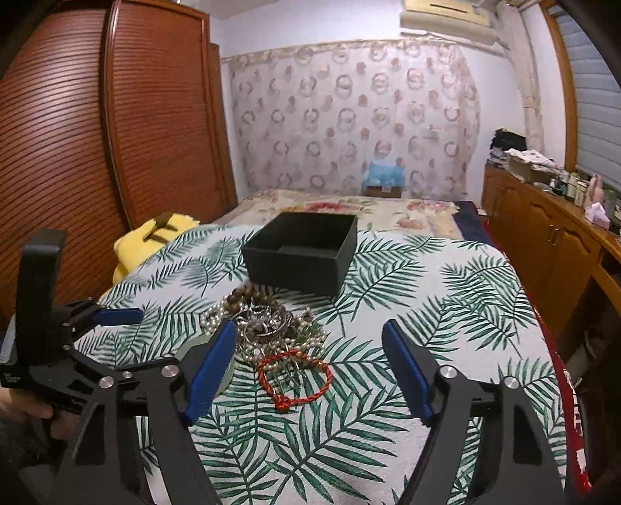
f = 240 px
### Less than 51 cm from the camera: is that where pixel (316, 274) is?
Yes

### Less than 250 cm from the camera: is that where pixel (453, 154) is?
Yes

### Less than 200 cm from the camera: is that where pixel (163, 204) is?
Yes

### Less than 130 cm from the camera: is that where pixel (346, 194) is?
No

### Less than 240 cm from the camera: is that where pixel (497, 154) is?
Yes

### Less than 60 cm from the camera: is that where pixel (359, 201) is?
No

